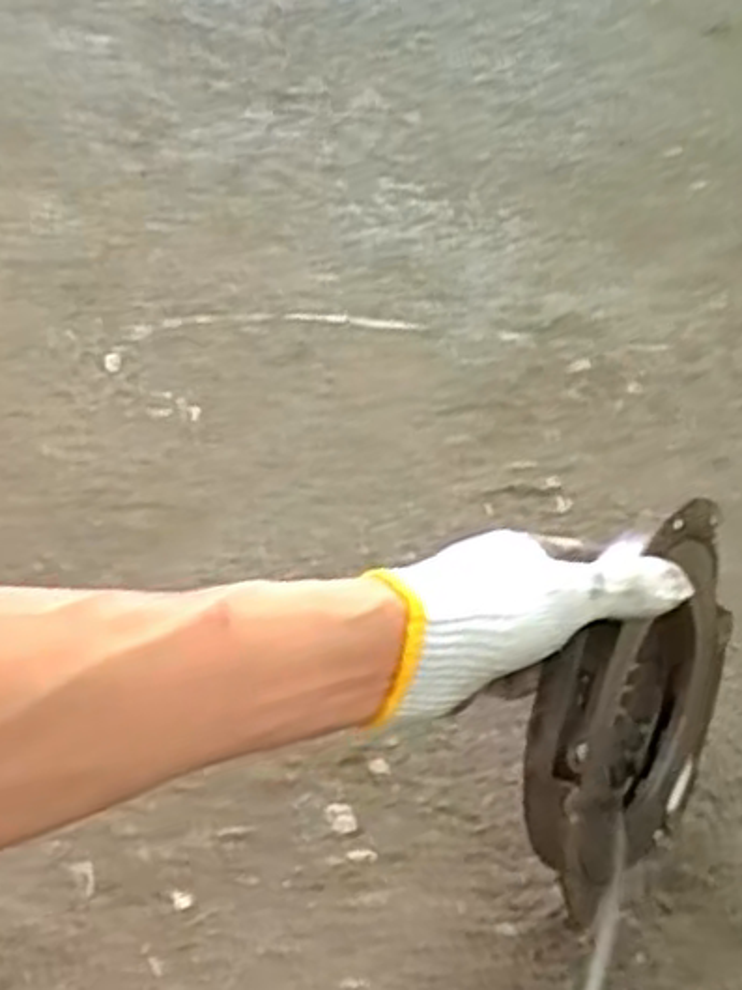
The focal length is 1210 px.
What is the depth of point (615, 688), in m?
0.623
